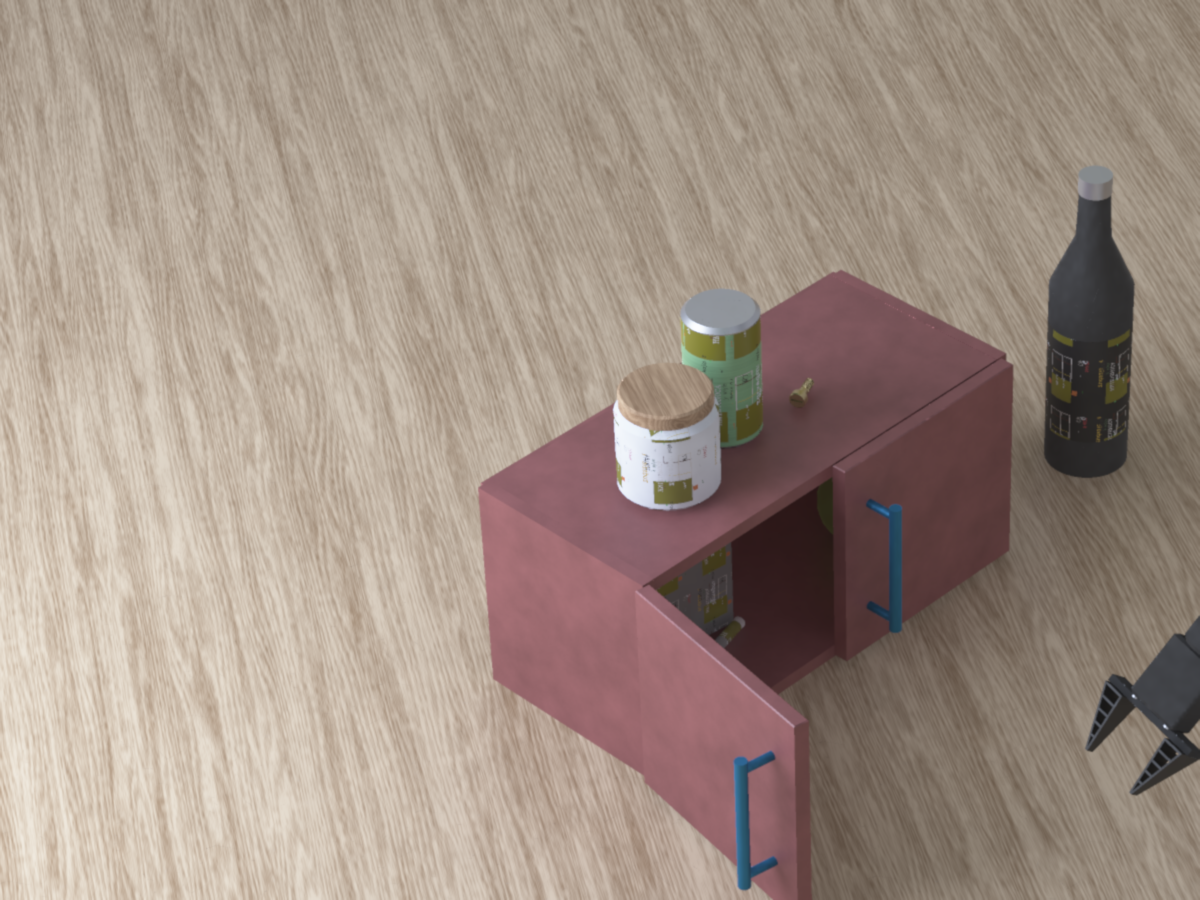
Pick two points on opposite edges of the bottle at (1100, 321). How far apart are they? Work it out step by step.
Actual size ≈ 7.4 cm
Endpoints: (1048, 320), (1132, 323)
Size in pixels = √((1132 − 1048)² + (323 − 320)²) = 84 px
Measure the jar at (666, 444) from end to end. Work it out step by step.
Actual size ≈ 12.0 cm
Endpoints: (664, 363), (669, 510)
Size in pixels = √((669 − 664)² + (510 − 363)²) = 147 px
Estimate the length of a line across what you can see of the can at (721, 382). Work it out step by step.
Actual size ≈ 13.4 cm
Endpoints: (719, 289), (723, 448)
Size in pixels = √((723 − 719)² + (448 − 289)²) = 159 px
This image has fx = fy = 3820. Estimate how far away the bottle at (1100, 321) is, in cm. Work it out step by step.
Depth = focal length × actual size / size in pixels = 3820 × 7.4 / 84 = 336.5 cm
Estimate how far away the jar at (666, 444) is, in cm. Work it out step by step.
Depth = focal length × actual size / size in pixels = 3820 × 12.0 / 147 = 311.8 cm
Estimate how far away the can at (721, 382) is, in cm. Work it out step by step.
Depth = focal length × actual size / size in pixels = 3820 × 13.4 / 159 = 321.9 cm
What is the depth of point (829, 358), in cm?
328.7
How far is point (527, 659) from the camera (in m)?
3.224
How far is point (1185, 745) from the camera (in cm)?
269.6
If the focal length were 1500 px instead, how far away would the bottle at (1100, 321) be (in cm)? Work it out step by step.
Depth = focal length × actual size / size in pixels = 1500 × 7.4 / 84 = 132.1 cm
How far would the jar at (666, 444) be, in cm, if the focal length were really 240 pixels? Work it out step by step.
Depth = focal length × actual size / size in pixels = 240 × 12.0 / 147 = 19.6 cm
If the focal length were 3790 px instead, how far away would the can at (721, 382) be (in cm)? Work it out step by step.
Depth = focal length × actual size / size in pixels = 3790 × 13.4 / 159 = 319.4 cm
